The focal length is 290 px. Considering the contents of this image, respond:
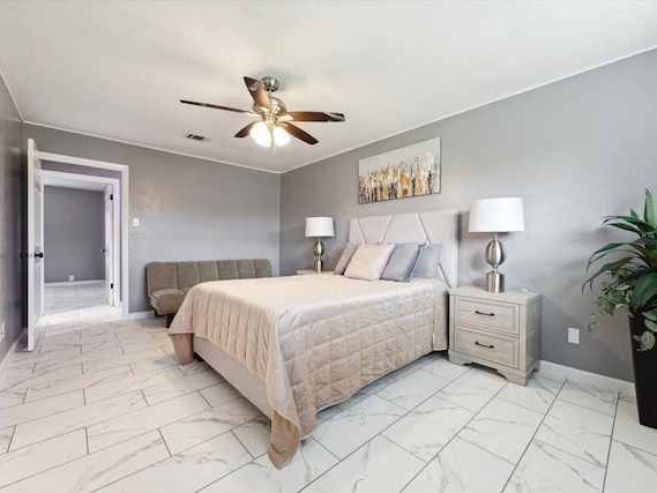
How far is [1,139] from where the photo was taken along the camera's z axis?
2.56m

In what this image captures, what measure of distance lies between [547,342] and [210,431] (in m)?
2.60

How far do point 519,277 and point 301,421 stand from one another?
2.18 metres

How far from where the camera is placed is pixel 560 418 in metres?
1.74

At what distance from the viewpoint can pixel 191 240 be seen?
15.3 feet

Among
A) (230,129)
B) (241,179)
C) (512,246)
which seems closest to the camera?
(512,246)

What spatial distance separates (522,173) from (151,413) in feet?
11.0

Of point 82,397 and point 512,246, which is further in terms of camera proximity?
point 512,246

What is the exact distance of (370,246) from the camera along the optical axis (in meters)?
3.32

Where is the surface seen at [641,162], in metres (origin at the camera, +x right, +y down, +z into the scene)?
(2.21, -0.59, 1.97)

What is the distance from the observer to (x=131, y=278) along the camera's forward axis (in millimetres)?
4200

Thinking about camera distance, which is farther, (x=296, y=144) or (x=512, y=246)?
(x=296, y=144)

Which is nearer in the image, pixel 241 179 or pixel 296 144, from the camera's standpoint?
pixel 296 144

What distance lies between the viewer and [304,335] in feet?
5.28

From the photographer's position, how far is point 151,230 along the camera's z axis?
4.34 m

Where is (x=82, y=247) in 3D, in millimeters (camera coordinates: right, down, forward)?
(-6376, 29, 7933)

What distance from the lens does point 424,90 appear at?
257 cm

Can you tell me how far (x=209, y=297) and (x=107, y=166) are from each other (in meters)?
3.00

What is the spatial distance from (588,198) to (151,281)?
489cm

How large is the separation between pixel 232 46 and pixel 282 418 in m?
2.34

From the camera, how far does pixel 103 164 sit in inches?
156

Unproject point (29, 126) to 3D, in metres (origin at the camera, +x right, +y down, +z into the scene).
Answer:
(-3.44, -1.39, 3.54)

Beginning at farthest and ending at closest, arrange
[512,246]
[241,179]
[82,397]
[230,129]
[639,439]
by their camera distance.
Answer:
[241,179] > [230,129] > [512,246] > [82,397] > [639,439]
